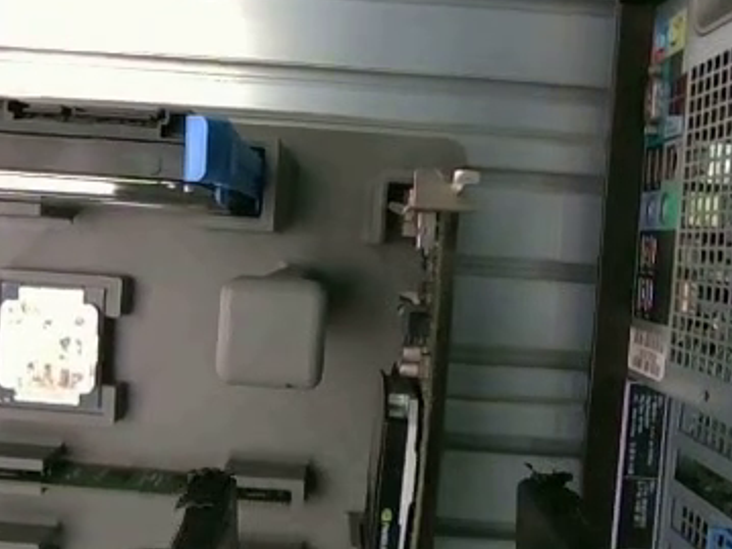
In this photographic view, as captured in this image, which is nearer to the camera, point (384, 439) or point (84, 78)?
point (384, 439)

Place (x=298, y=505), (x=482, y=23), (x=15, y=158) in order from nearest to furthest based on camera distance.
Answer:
(x=15, y=158) → (x=298, y=505) → (x=482, y=23)

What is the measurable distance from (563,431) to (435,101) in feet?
0.522

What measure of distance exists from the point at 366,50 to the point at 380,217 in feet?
0.289

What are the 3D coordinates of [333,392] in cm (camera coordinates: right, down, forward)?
(-1.5, 5.3, 35.9)

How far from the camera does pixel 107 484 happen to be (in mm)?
333

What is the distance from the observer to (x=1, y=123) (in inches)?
7.98

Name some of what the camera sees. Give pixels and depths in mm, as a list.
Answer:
- gpu (398, 443): 283 mm
- narrow memory stick (123, 478): 340 mm
- tray (153, 268): 353 mm
- processor chip (51, 345): 338 mm

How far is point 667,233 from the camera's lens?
1.042ft

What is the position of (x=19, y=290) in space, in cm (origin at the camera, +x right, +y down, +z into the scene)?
(-14.9, 0.7, 33.9)

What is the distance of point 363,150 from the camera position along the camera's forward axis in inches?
13.93

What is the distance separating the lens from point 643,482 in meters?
0.351

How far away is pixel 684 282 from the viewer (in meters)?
0.301

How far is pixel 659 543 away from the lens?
352 mm

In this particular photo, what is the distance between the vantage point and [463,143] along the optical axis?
14.17 inches

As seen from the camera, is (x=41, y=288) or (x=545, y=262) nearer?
(x=41, y=288)

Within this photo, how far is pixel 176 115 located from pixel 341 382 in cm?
18.2

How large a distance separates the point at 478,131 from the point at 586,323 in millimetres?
98
